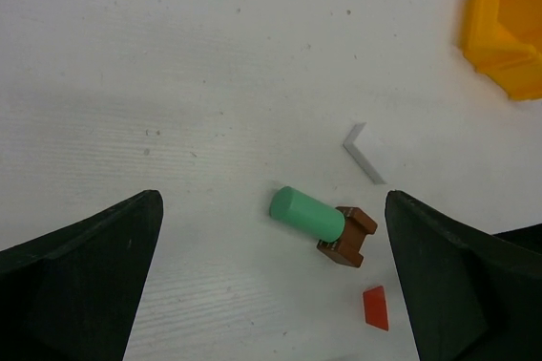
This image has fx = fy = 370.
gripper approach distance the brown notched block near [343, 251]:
2.6 in.
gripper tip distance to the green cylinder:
5.7 in.
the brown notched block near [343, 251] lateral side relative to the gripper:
Right.
